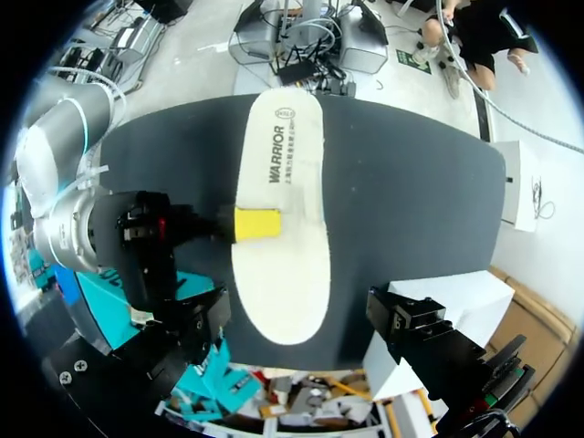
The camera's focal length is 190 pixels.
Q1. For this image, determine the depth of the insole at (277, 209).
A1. 155 mm

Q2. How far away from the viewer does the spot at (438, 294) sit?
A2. 302 mm

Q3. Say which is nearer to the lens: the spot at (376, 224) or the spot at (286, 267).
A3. the spot at (286, 267)

